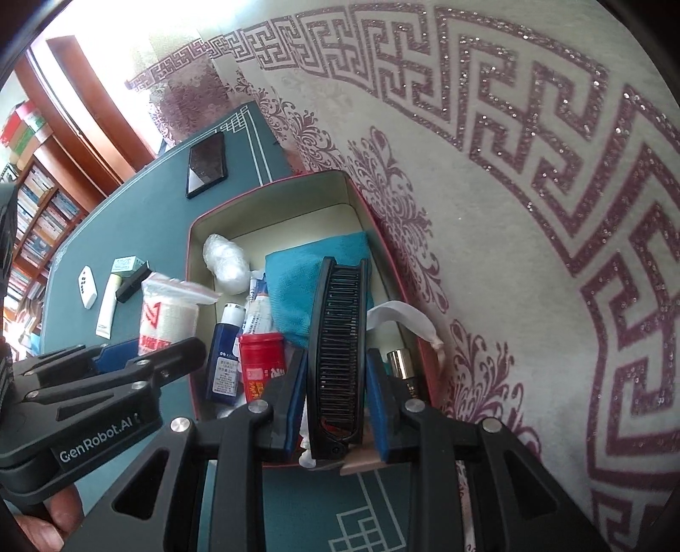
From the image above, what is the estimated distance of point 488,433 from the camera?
0.061m

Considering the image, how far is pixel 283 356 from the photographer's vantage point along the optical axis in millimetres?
167

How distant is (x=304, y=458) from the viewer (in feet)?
0.451

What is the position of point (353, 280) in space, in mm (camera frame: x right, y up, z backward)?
(10, 4, -129)

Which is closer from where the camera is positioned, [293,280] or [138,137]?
[293,280]

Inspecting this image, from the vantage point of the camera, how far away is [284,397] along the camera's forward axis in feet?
0.284

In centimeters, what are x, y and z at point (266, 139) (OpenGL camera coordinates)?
(-10.8, 24.0, -36.4)

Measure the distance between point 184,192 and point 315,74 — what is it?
1.058 feet

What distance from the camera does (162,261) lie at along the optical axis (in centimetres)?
30.8

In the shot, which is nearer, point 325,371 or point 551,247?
point 551,247

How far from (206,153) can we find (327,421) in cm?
45.8

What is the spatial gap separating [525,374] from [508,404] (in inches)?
0.86

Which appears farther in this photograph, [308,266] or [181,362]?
[308,266]

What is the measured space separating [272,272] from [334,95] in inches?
5.43

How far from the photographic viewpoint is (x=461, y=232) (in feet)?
0.321

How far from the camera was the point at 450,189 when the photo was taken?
91 mm

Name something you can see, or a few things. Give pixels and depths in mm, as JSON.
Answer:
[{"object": "black folding comb", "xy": [338, 340], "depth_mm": 117}, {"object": "blue bottle", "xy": [228, 353], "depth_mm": 190}, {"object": "red tub", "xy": [262, 361], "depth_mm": 159}, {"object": "red-rimmed tin box", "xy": [194, 238], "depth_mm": 236}, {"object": "patterned curtain", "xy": [553, 212], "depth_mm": 46}]

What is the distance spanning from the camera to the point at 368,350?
4.59 inches
